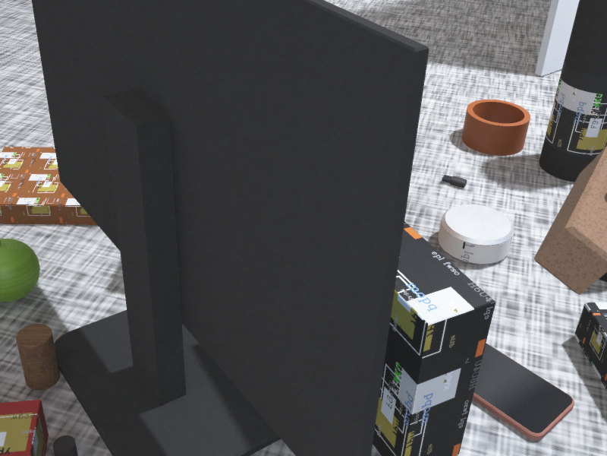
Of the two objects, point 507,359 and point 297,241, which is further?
point 507,359

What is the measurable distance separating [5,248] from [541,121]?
0.844 m

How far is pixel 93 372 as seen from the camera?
67.9cm

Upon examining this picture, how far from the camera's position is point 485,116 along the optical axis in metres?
1.150

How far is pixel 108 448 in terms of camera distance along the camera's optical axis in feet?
2.026

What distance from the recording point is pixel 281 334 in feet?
1.552

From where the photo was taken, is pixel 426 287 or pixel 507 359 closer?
pixel 426 287

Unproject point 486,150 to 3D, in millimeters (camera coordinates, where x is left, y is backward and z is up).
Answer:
(-270, -1094, 113)

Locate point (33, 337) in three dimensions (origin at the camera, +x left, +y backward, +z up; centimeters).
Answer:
(23.7, -65.1, -9.5)

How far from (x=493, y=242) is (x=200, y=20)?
1.677ft

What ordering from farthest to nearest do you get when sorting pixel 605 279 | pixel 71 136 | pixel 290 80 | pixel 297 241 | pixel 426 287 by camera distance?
1. pixel 605 279
2. pixel 71 136
3. pixel 426 287
4. pixel 297 241
5. pixel 290 80

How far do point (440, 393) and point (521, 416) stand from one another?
13.6 centimetres

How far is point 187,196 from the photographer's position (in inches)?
20.90

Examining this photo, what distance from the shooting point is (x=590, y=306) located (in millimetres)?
735

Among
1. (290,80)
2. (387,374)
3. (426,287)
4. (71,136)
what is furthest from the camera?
(71,136)

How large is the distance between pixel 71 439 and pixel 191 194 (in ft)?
0.777

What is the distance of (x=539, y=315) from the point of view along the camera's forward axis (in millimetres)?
792

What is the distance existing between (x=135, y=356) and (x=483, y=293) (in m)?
0.316

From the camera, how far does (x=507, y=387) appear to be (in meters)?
0.689

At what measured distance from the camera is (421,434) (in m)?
0.585

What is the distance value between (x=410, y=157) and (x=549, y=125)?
77.8 centimetres

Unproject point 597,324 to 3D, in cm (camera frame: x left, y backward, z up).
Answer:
(-28.4, -71.7, -9.3)
